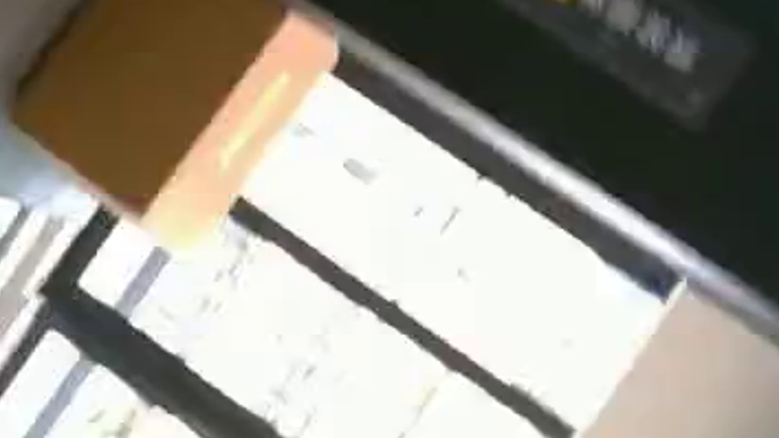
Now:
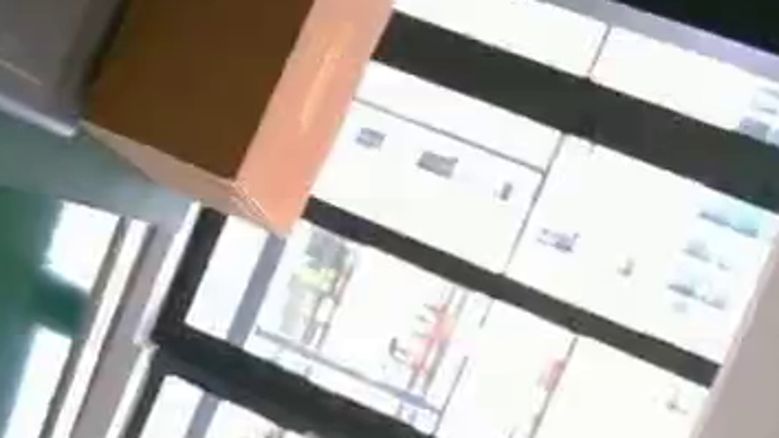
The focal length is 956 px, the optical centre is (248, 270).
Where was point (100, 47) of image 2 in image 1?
[36, 60]
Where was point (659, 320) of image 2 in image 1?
[528, 370]
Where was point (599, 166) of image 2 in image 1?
[509, 216]
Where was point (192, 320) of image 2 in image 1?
[84, 283]
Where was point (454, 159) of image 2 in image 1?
[375, 171]
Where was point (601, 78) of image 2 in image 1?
hidden
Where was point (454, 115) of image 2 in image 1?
[381, 135]
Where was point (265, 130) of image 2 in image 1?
[182, 174]
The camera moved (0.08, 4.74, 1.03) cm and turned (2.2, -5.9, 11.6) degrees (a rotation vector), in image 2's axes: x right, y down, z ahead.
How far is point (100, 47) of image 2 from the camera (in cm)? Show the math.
Match in image 1: (36, 60)
Lens distortion: small
Without the rotation = (36, 60) rotated by (-2.2, 5.9, -11.6) degrees = (105, 137)
Disparity in y = 137 - 47 = 90 px
Pixels from centre = 137 - 270 = -133 px
Depth = (focal length * move down - pixels from centre * move ahead) / disparity = (956 * 4.74 - (-133) * 1.03) / 90 = (4531.44 - (-136.99)) / 90 = 4668.43 / 90 = 51.9 cm
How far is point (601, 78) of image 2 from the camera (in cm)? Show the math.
Match in image 1: hidden, so can't triangulate
Depth by eye ≈ 216.2 cm
